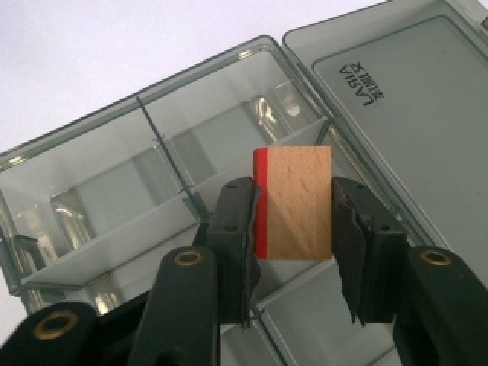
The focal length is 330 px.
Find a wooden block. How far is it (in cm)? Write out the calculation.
Location: (292, 206)
Edge pixels: (292, 147), (292, 260)
Size in pixels = 260 - 147 = 113 px
Physical size: about 3.2 cm
Depth = focal length * physical size / size in pixels = 330 * 3.2 / 113 = 9.3 cm
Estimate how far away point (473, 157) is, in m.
0.173
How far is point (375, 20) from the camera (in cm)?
18.5
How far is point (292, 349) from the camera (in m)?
0.145
